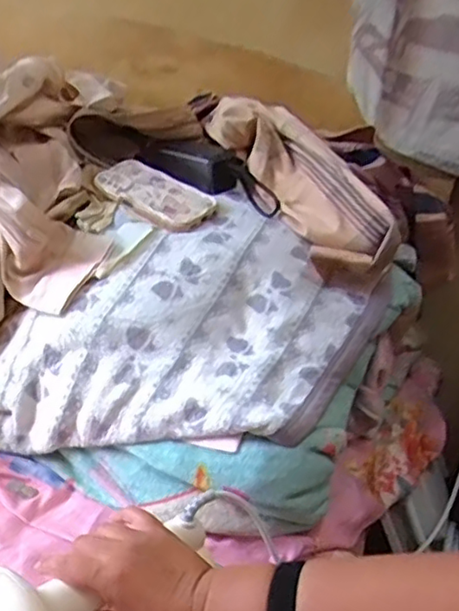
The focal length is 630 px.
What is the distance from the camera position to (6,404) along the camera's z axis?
70.4cm

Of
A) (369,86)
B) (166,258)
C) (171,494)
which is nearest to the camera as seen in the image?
(171,494)

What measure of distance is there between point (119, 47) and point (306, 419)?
0.880 metres

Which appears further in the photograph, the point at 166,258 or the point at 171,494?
the point at 166,258

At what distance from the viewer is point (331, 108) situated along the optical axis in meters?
1.200

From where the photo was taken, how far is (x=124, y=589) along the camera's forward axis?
43.0 centimetres

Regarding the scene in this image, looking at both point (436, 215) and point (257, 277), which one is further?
point (436, 215)

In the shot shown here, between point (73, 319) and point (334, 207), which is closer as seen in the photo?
point (73, 319)

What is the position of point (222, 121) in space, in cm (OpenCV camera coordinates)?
(-1.6, -25.4, 97.3)

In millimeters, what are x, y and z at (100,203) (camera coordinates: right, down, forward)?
(-174, -131, 867)

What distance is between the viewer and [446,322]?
3.969ft

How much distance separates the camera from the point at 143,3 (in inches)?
49.92

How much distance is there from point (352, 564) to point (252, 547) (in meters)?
0.239

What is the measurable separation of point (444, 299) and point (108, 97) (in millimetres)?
692

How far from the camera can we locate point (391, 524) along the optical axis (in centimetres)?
91.4

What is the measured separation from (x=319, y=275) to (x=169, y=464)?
320mm

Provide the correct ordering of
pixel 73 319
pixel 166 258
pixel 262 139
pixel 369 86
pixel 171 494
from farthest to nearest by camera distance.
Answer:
pixel 369 86 > pixel 262 139 > pixel 166 258 > pixel 73 319 > pixel 171 494

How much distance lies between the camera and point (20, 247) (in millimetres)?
753

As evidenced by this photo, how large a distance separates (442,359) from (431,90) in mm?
459

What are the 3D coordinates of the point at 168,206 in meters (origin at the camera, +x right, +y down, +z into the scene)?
(-0.082, -0.123, 0.855)

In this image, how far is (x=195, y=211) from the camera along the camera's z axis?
853 mm

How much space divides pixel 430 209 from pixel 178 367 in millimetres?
491

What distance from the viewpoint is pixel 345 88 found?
118.4 cm
